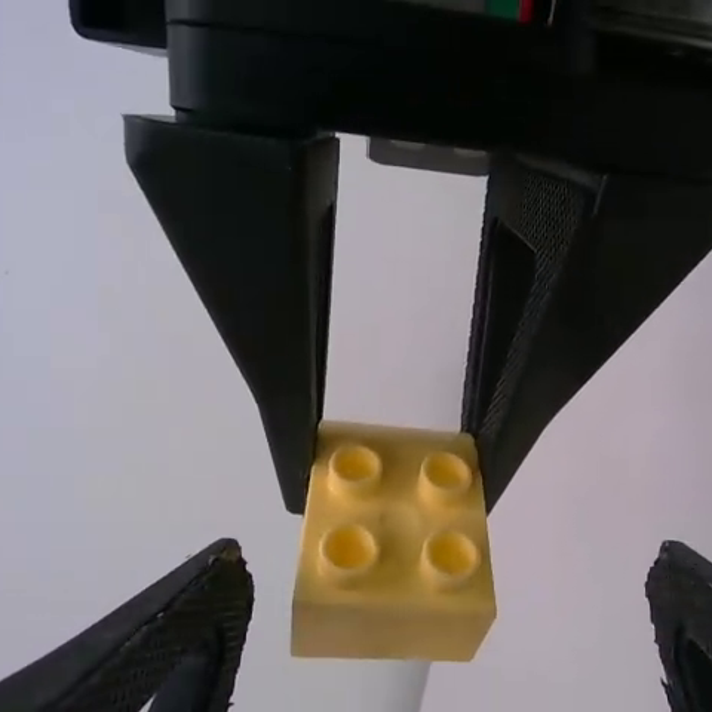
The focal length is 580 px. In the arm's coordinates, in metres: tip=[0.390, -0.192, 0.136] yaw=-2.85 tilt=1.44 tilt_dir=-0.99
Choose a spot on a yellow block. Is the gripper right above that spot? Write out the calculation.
Yellow block: at (393, 540)
Where the gripper would land: (445, 571)
Offset right in the picture ≈ 0.003 m
Offset up in the picture ≈ 0.002 m
Picture right, in the arm's axes = (cos(yaw), sin(yaw)) = (cos(-2.85), sin(-2.85)) = (-0.958, -0.287)
Picture up, in the arm's axes = (-sin(yaw), cos(yaw)) = (0.287, -0.958)
Move = offset right · picture right + offset up · picture up = 0.003 · (-0.958, -0.287) + 0.002 · (0.287, -0.958) = (-0.002, -0.003) m
Target = tip + move = (0.390, -0.192) + (-0.002, -0.003) = (0.388, -0.195) m
Length of the move = √((-0.002)² + (-0.003)²) = 0.004 m
Lined up (within 0.02 m)? 0.004 < 0.02, so yes
